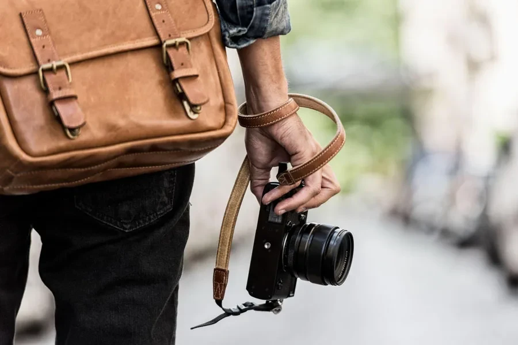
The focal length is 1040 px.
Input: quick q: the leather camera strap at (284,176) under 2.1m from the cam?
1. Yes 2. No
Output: 1
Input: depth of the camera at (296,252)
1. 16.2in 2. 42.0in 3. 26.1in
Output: 2
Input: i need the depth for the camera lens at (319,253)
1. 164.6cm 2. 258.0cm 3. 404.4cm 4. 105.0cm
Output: 4
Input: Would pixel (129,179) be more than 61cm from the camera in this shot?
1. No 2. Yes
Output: 2
